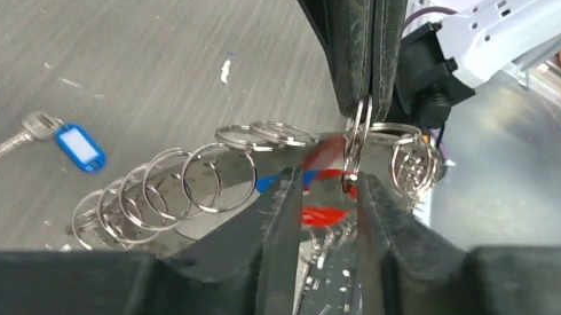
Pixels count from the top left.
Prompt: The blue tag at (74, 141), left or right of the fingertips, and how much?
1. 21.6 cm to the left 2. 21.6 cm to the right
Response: 1

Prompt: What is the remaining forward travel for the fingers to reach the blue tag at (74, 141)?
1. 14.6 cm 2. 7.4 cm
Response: 1

